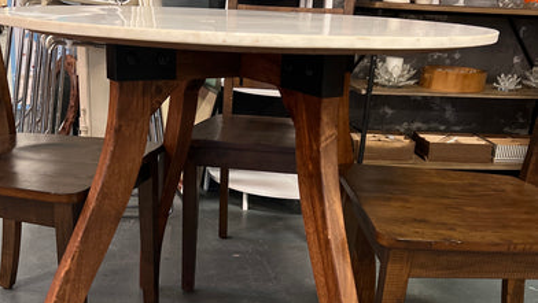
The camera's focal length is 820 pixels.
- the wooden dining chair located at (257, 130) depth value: 2.40 metres
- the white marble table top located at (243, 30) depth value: 1.55 metres
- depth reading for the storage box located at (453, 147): 3.32 metres
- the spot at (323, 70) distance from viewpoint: 1.67 metres
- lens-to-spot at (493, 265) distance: 1.71 metres
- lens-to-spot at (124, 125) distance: 1.76 metres
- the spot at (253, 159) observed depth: 2.25 metres
